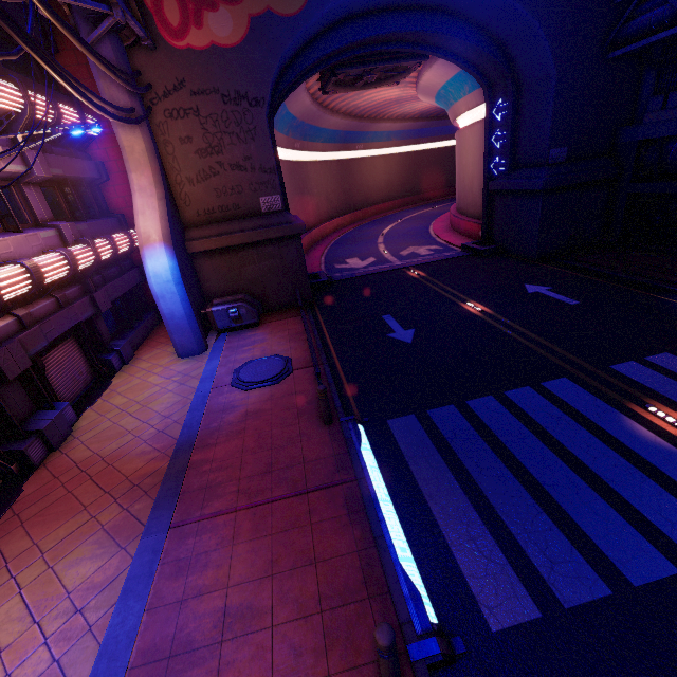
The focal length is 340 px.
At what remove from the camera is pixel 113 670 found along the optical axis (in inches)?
178

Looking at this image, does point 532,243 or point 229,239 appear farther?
point 532,243

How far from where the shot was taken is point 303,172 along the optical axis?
3322 centimetres

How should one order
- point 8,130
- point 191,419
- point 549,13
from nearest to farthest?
1. point 191,419
2. point 8,130
3. point 549,13

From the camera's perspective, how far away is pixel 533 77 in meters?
16.5

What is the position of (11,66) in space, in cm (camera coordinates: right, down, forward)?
(-1147, -954, 1186)

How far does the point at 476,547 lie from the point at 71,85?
1240 cm

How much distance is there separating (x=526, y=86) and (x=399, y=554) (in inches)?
855

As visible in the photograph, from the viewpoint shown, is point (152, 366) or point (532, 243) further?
point (532, 243)

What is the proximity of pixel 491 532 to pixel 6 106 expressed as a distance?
16137mm

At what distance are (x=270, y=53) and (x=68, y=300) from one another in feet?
39.2

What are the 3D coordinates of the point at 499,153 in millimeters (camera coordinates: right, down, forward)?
(9516, -10889, 19969)

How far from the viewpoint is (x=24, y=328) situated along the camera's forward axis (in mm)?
9453

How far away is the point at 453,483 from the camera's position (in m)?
6.60

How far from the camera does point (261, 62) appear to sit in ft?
43.7

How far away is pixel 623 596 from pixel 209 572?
6070mm

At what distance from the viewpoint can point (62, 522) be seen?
694 cm

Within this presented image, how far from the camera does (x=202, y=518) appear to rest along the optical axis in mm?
6508

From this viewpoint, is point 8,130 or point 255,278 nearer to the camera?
point 8,130

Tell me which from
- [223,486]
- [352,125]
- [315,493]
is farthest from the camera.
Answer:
[352,125]

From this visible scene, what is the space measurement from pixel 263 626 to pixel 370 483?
2801 mm

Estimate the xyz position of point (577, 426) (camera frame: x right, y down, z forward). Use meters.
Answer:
(5.25, 1.94, 7.45)

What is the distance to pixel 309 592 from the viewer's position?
505 cm
